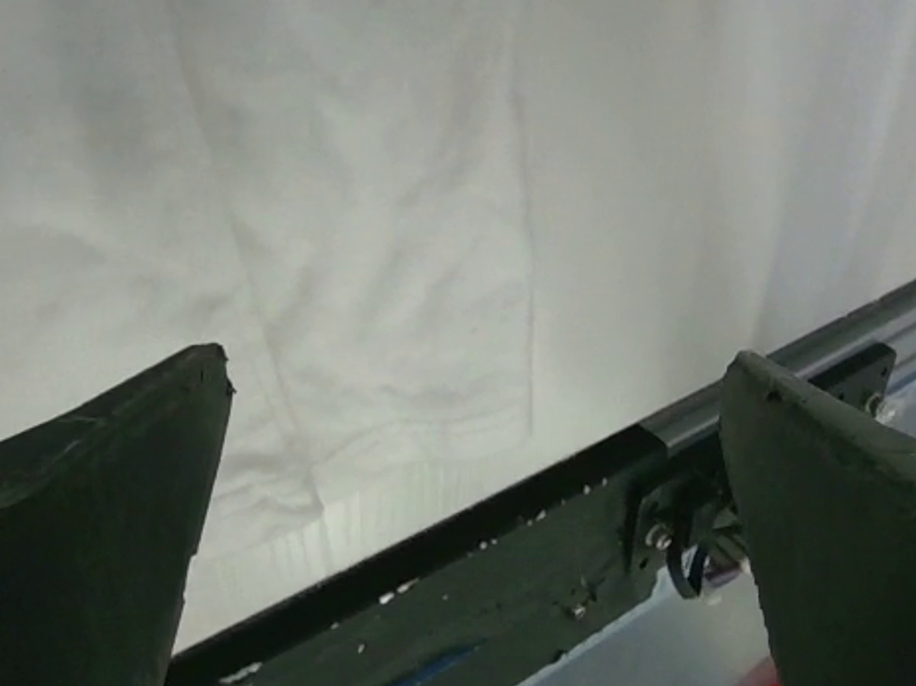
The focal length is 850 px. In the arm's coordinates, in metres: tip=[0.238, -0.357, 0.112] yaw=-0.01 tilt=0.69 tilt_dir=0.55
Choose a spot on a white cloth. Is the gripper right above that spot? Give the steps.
White cloth: pixel (471, 95)
Spot straight below the gripper: (258, 190)
Error right in the picture ≈ 0.064 m
Error up in the picture ≈ 0.013 m
Picture right, in the arm's axes = (cos(yaw), sin(yaw)) = (cos(-0.01), sin(-0.01)) = (1.000, -0.010)
Picture up, in the arm's axes = (-sin(yaw), cos(yaw)) = (0.010, 1.000)
Move = error right × picture right + error up × picture up = 0.064 × (1.000, -0.010) + 0.013 × (0.010, 1.000) = (0.064, 0.012) m
Goal = tip + move = (0.238, -0.357) + (0.064, 0.012) = (0.302, -0.345) m
Length of the move = √(0.064² + 0.012²) = 0.065 m
Lined up (within 0.02 m)? 0.065 ≥ 0.02, so no
